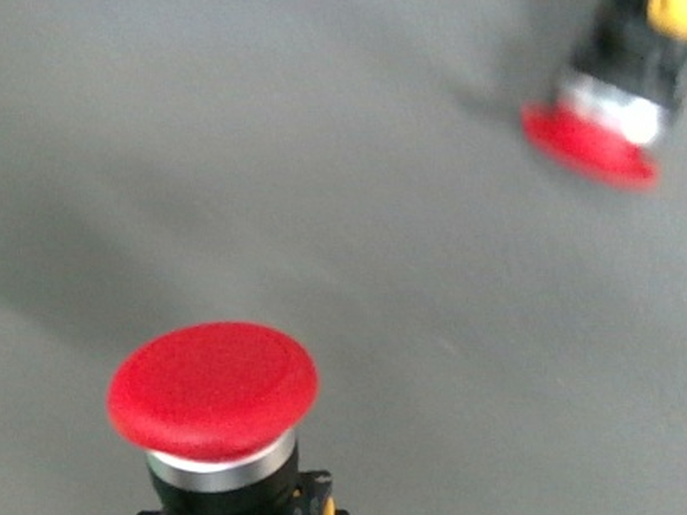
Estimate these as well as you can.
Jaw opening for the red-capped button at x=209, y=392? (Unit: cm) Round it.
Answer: I'd say 4 centimetres.
